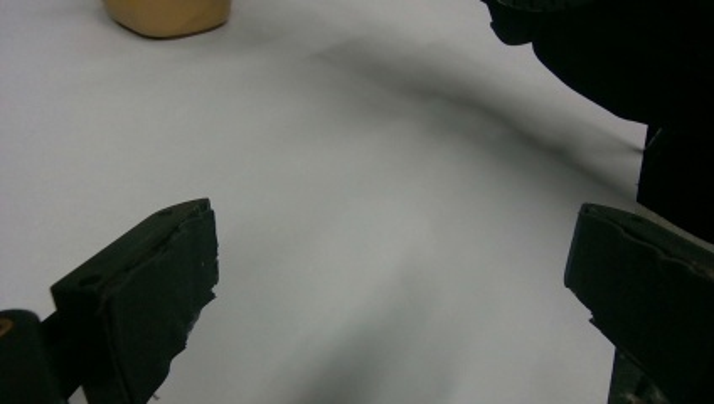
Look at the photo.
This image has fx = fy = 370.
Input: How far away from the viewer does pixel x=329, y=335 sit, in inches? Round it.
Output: 6 in.
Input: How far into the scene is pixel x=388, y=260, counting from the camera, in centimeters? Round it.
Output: 17 cm.
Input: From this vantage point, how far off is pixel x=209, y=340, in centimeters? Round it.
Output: 13 cm.
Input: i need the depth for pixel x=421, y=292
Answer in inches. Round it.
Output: 7 in.
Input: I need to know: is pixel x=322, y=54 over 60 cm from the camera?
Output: No.
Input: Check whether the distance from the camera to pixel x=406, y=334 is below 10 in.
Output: Yes.
